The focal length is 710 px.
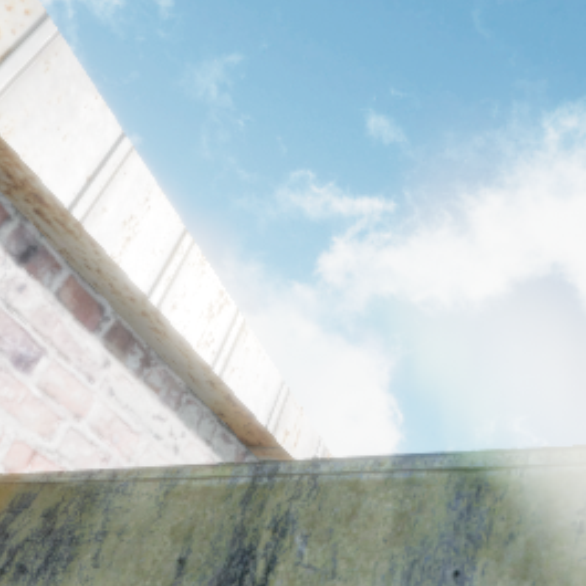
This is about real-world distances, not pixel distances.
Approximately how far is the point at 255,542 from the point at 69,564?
623 millimetres

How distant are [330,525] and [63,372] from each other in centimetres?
196

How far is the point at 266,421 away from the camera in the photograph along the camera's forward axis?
3876 millimetres

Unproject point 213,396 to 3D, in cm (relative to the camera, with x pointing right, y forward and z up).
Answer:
(-41, 377, -57)

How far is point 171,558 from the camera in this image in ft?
5.52

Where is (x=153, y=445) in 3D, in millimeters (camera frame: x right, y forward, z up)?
(-679, 3499, -765)

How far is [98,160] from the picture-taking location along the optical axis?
3110 millimetres

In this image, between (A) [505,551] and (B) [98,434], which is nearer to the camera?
(A) [505,551]

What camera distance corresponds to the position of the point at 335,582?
137 centimetres

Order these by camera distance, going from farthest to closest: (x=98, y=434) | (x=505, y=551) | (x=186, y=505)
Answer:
(x=98, y=434)
(x=186, y=505)
(x=505, y=551)

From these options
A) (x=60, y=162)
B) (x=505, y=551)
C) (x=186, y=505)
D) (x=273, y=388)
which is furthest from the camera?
(x=273, y=388)

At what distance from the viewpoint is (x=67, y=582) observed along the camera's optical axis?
6.03 feet

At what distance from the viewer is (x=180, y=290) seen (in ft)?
11.3

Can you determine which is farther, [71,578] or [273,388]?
[273,388]

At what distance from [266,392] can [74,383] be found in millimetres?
1120

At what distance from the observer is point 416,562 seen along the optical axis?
130cm

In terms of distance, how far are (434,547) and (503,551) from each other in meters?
0.14

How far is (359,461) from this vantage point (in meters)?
1.56

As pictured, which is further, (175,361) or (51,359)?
(175,361)

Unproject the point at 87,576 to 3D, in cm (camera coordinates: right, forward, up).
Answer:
(-52, 181, -73)

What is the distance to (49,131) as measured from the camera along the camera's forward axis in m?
2.92

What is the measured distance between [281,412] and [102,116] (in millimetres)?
1833

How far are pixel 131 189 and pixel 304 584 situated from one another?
2243mm
